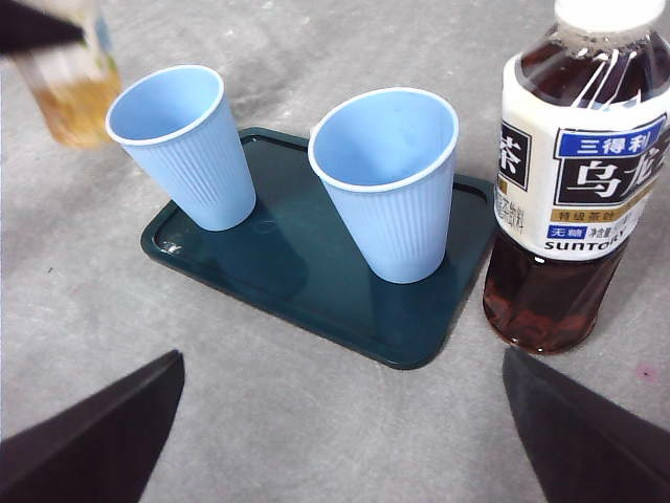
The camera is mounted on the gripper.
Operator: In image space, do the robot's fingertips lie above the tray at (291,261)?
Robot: no
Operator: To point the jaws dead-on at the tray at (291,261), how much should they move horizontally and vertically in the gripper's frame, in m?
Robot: 0.040 m to the left, 0.065 m down
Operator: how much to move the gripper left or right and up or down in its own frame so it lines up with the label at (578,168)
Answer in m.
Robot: 0.080 m to the right, 0.039 m up
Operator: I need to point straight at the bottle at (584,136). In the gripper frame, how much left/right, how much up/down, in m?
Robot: 0.078 m to the right, 0.051 m up
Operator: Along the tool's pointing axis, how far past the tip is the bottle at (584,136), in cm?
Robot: approximately 5.3 cm
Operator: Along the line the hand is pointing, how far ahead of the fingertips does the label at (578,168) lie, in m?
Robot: approximately 0.059 m
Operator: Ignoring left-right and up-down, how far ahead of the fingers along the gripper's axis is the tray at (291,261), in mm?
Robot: approximately 226 mm
